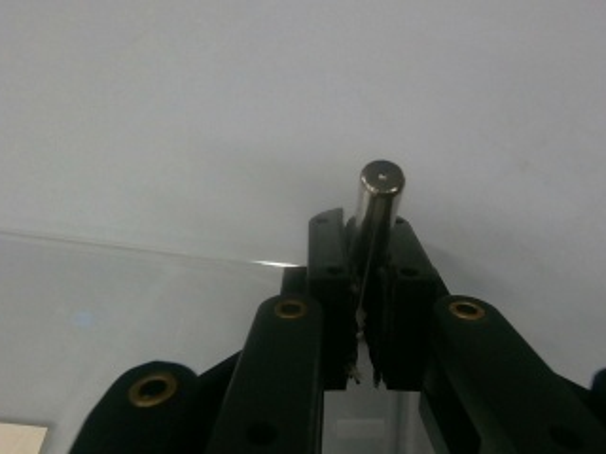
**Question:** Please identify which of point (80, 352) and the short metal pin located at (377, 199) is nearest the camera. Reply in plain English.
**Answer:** The short metal pin located at (377, 199) sits closer.

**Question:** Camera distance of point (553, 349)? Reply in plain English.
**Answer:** Close to 109 mm.

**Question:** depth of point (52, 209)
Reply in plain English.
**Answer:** Around 145 mm.

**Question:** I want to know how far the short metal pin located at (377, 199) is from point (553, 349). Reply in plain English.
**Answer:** ~74 mm

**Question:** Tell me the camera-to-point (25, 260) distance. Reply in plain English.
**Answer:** It's 135 mm away.

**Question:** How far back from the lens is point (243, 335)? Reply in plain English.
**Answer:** I'd say 117 mm.

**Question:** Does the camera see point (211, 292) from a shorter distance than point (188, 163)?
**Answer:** yes

